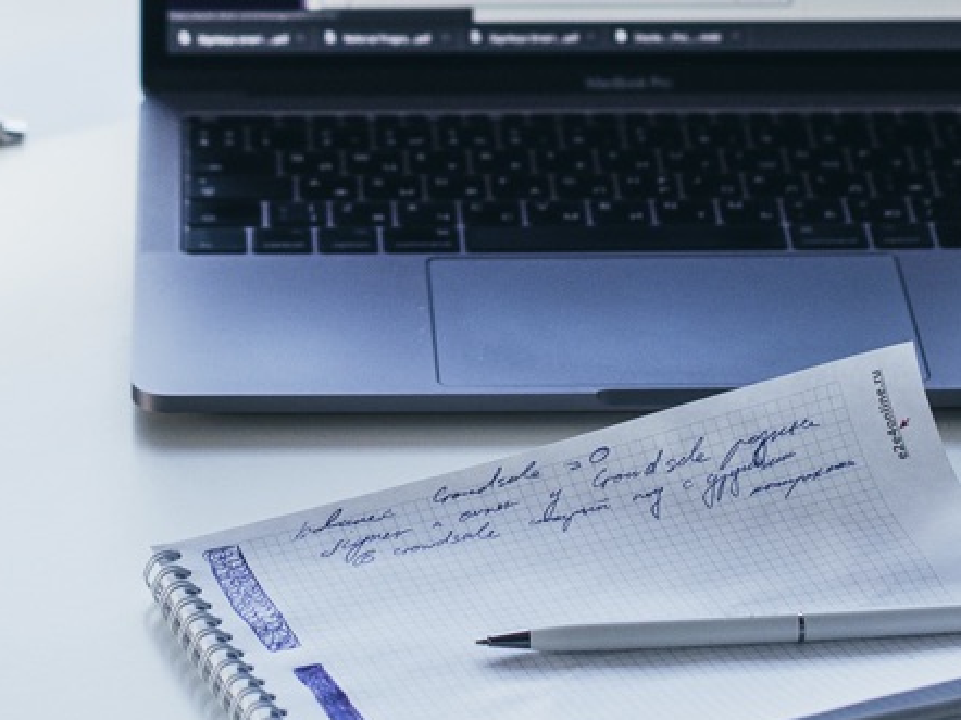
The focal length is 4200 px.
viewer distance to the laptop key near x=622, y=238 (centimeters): 119.9
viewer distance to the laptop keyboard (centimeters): 122.9
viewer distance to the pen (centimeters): 102.1
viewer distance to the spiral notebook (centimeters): 106.1
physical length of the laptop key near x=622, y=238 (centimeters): 9.1
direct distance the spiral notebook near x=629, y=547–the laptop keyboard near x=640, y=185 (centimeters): 19.8
